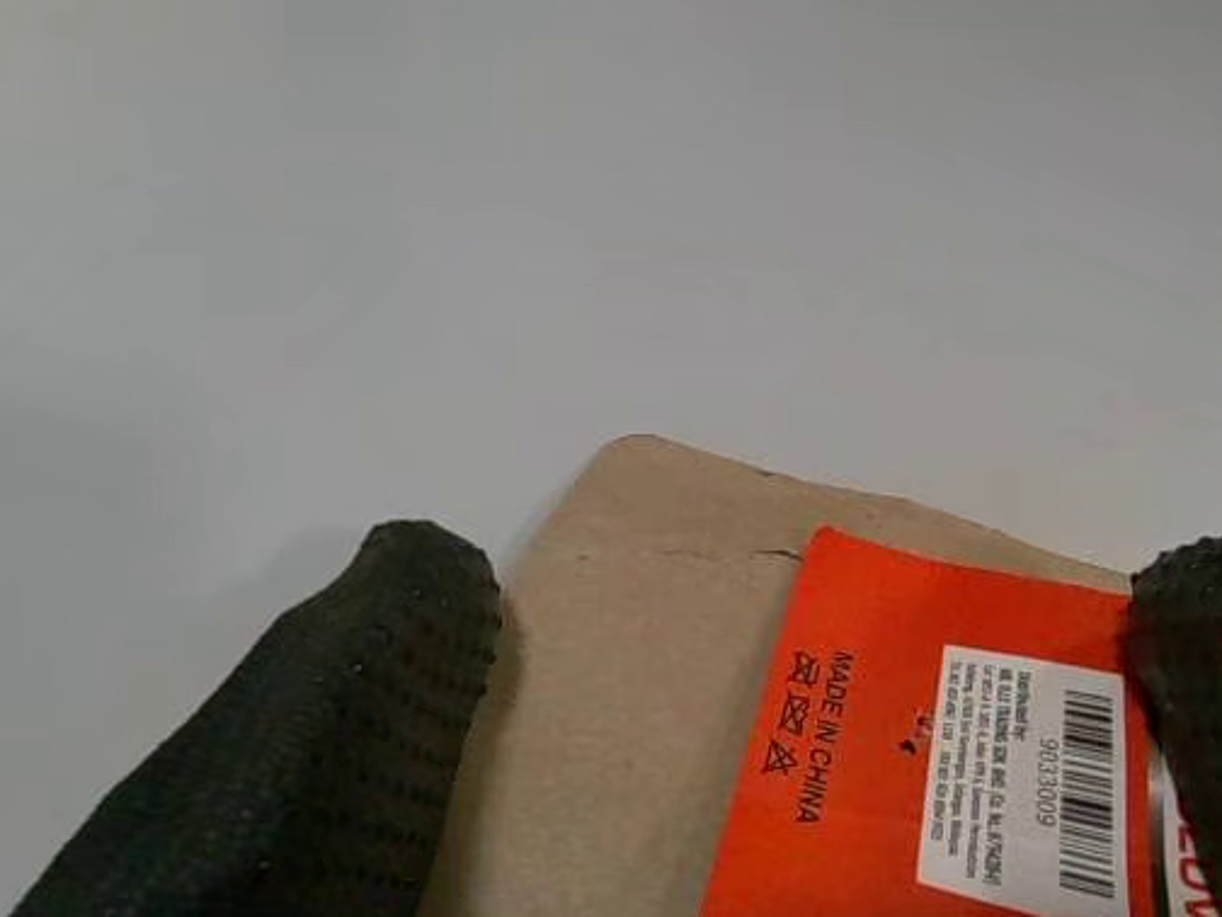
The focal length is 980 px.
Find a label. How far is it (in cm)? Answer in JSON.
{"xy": [1026, 762], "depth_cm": 10.2}
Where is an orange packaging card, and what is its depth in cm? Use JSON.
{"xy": [956, 855], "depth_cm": 9.3}
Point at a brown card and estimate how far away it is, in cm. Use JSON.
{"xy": [648, 588], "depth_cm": 12.1}
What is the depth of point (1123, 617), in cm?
11.9
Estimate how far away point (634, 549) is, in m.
0.12
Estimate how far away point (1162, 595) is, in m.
0.09
